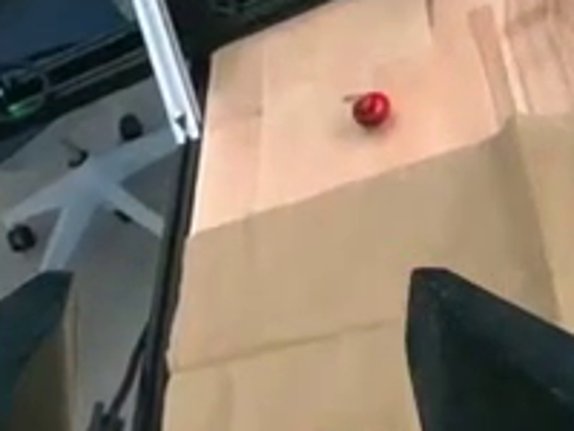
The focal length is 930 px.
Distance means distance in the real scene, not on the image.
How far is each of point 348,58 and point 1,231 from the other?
194.7 cm

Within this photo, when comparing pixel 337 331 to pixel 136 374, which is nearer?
pixel 337 331

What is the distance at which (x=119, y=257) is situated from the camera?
2.06 metres

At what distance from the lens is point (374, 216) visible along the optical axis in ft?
1.87

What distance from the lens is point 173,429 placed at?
533 millimetres

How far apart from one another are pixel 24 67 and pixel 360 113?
425 mm

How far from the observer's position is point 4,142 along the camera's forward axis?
0.88 m

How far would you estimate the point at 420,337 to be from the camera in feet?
0.35

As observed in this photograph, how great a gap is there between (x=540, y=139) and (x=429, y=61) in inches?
4.83

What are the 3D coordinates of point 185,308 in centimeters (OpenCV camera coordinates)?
(-6.6, 5.9, 59.4)

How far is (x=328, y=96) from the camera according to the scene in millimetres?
672

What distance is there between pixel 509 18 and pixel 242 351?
0.934 ft

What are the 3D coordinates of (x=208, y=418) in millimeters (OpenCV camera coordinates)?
(-46, 112, 525)

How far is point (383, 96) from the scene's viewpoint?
2.030 feet

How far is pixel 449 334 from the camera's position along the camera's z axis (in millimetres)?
96

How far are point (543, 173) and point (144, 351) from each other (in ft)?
0.85

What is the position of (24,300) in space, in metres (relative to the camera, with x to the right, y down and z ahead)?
(-0.027, 0.009, 0.094)

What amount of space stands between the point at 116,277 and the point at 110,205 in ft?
0.59

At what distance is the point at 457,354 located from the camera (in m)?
0.10
